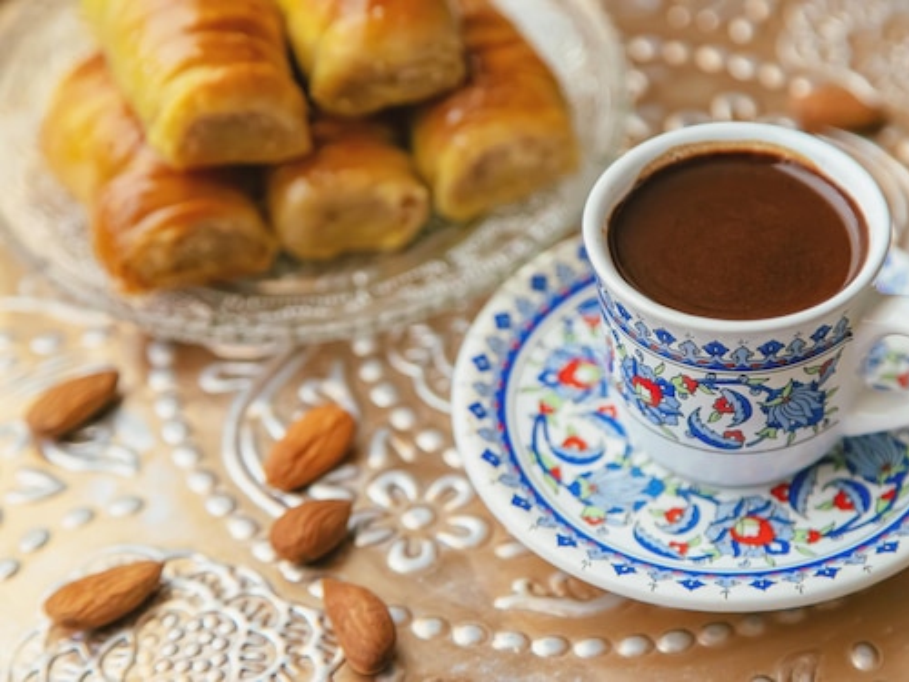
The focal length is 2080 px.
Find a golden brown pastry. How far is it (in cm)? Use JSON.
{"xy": [148, 195], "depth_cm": 48.6}
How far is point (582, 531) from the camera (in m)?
0.43
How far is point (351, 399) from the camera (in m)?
0.48
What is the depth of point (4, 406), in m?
0.48
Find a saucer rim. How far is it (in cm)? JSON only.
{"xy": [724, 604], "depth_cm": 40.7}
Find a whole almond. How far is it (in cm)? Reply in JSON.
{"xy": [104, 595], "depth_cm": 43.4}
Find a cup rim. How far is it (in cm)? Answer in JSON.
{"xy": [724, 137], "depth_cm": 43.8}
